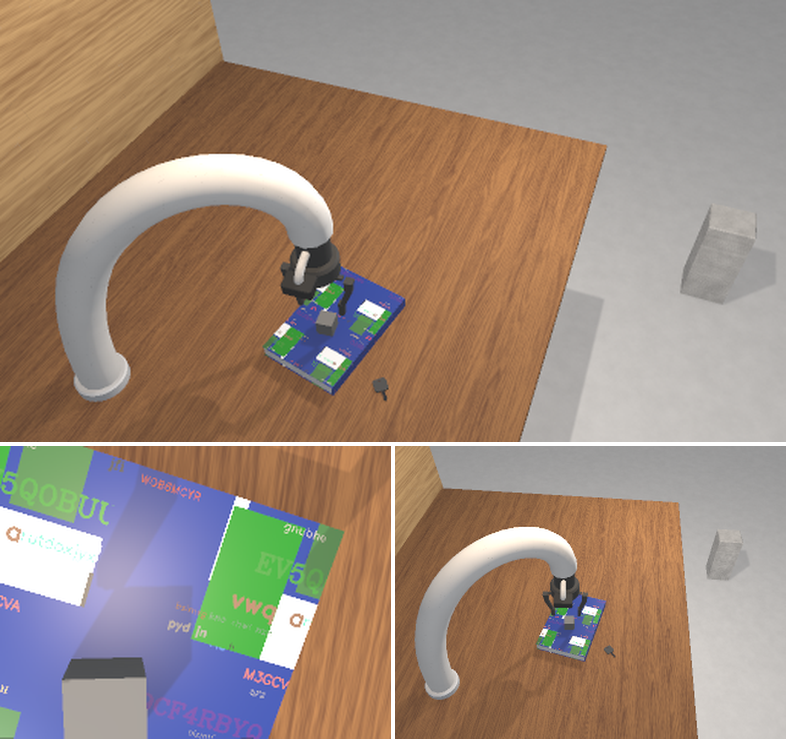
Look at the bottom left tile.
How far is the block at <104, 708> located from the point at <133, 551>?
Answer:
65 mm.
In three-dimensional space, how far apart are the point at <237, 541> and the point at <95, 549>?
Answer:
59 mm.
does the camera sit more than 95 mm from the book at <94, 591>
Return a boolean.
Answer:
True
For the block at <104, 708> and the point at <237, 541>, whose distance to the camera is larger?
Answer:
The point at <237, 541>.
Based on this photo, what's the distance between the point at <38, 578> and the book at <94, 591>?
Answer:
24 mm.
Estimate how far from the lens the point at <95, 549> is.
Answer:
171 mm.
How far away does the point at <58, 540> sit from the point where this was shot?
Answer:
168 mm.
